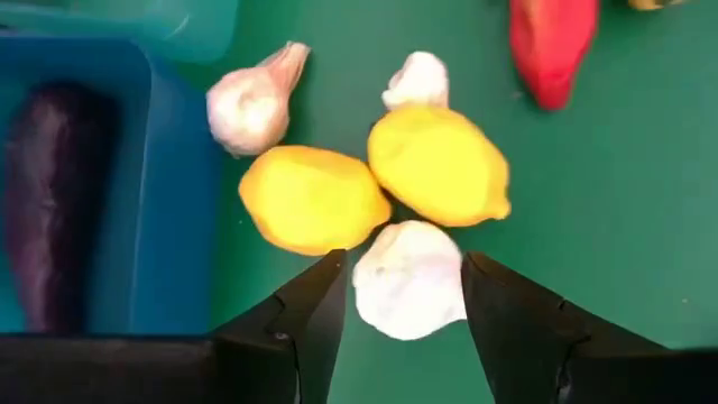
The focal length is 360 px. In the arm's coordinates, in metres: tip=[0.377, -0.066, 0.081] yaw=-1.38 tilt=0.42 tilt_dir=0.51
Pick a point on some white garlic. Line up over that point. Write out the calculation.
White garlic: at (408, 278)
Spot straight below the gripper: (401, 255)
Offset right in the image ≈ 0.002 m
Offset up in the image ≈ -0.009 m
Image right, in the arm's axes = (cos(yaw), sin(yaw)) = (cos(-1.38), sin(-1.38)) = (0.190, -0.982)
Image up, in the arm's axes = (-sin(yaw), cos(yaw)) = (0.982, 0.190)
Move = offset right × image right + offset up × image up = 0.002 × (0.190, -0.982) + (-0.009) × (0.982, 0.190) = (-0.008, -0.004) m
Goal = tip + move = (0.377, -0.066) + (-0.008, -0.004) = (0.369, -0.070) m
Length of the move = √((-0.008)² + (-0.004)²) = 0.009 m
Already lined up (within 0.02 m)? 0.009 < 0.02, so yes
